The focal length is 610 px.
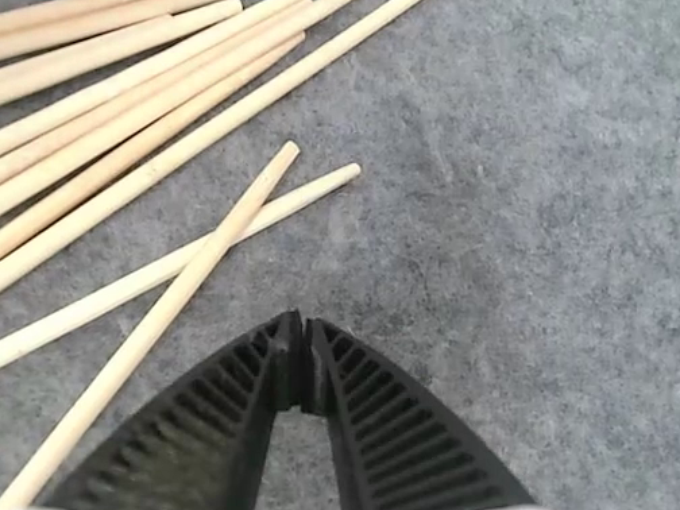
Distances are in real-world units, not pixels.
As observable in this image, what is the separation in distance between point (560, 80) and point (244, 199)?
119 mm

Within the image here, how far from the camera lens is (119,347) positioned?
146 mm

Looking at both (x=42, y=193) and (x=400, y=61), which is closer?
(x=42, y=193)

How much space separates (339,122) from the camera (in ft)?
0.587

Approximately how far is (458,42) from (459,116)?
27 mm

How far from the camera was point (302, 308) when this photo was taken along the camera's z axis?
0.163m

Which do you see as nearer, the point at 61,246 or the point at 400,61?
the point at 61,246

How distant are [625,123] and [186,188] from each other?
15.1cm

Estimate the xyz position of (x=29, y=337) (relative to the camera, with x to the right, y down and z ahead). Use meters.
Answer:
(-0.071, 0.019, 0.140)

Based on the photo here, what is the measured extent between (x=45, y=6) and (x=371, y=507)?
0.475ft

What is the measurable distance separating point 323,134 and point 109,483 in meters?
0.117

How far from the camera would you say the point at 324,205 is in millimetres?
172

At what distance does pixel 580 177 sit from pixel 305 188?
94 mm

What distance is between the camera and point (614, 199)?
204 mm

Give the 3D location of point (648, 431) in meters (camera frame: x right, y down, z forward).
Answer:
(0.092, 0.052, 0.188)

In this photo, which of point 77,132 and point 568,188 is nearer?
point 77,132

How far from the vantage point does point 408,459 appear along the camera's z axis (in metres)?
0.092

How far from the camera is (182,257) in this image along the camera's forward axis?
155 millimetres

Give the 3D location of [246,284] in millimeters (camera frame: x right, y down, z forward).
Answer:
(-25, 8, 160)

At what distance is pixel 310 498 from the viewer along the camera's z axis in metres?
0.154

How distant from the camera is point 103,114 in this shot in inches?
6.15
